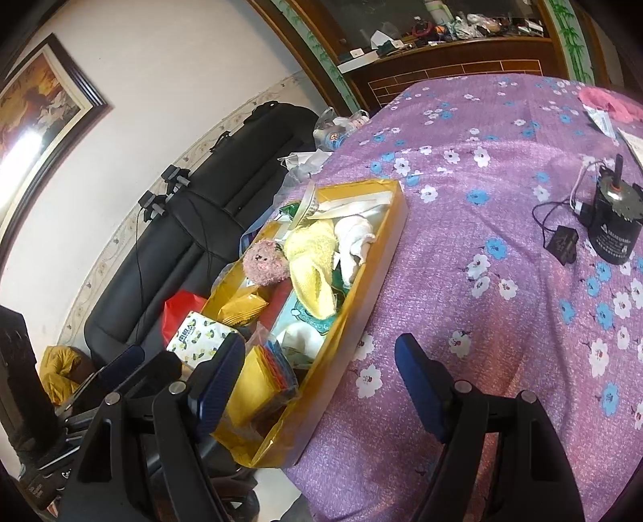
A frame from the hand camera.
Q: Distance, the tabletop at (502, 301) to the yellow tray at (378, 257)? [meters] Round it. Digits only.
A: 0.11
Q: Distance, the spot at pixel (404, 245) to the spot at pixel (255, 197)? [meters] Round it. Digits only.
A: 1.06
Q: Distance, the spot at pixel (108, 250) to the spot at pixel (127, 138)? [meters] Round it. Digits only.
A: 0.61
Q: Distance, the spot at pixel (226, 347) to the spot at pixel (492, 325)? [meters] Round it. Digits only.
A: 0.18
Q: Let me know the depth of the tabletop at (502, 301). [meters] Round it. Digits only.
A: 0.15
